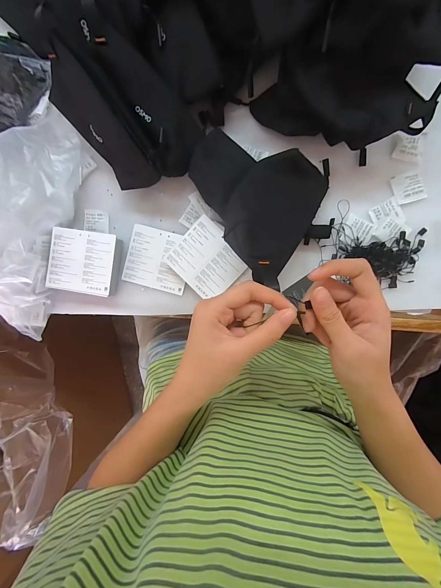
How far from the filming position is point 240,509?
197 mm

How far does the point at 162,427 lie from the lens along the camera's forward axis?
0.835ft

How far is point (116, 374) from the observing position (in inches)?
48.80

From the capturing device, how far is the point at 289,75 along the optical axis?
0.338 m

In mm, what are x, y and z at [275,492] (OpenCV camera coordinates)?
(44, 156, 211)

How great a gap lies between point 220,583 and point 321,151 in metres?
0.459

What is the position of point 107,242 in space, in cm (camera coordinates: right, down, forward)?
(-16.7, -7.7, 39.5)

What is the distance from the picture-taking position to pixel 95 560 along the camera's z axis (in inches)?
7.22

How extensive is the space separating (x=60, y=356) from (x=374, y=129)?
47.05 inches

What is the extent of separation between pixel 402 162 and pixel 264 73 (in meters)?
0.226

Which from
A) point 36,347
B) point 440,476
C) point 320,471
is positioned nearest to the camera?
point 320,471

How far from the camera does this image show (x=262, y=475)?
22.4cm

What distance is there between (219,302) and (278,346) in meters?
0.240

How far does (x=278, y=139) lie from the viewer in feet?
1.292

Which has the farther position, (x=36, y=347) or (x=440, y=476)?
(x=36, y=347)

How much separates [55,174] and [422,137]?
1.648ft

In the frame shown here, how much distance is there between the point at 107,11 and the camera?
325 millimetres

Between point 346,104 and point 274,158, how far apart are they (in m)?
0.095

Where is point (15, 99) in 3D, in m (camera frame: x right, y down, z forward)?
(-0.286, -0.271, 0.374)

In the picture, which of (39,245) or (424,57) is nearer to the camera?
(424,57)

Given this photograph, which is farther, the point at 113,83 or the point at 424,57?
the point at 113,83

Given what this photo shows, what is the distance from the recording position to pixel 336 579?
6.65 inches

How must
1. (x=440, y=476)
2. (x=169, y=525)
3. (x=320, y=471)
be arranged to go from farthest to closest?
(x=440, y=476), (x=320, y=471), (x=169, y=525)
